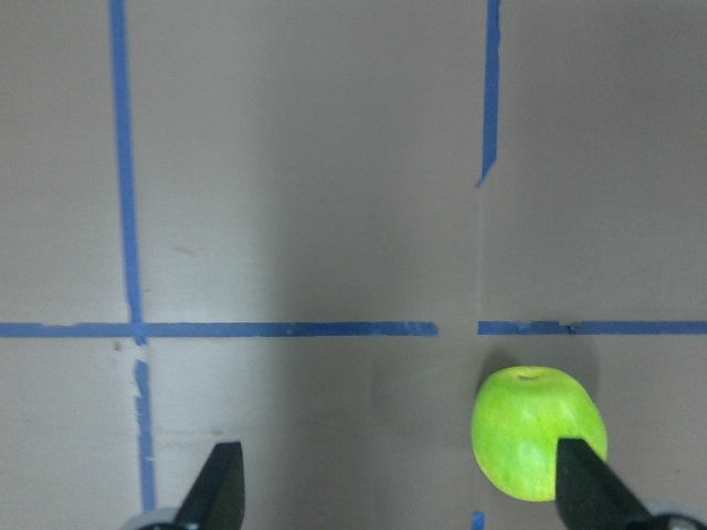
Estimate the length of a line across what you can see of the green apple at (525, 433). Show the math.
Physical size ≈ 8.7 cm
Opposite edges: (480, 468), (583, 390)
Apparent size = sqrt((583 - 480)^2 + (468 - 390)^2) = 129 px
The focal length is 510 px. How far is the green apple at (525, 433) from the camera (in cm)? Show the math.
Distance from the camera = focal length * physical size / apparent size = 510 * 8.7 / 129 = 34.4 cm
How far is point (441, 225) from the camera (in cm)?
37.6
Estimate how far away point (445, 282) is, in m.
0.38
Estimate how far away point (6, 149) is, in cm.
35.6
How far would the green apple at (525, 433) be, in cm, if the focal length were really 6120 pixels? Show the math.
Distance from the camera = focal length * physical size / apparent size = 6120 * 8.7 / 129 = 412.7 cm
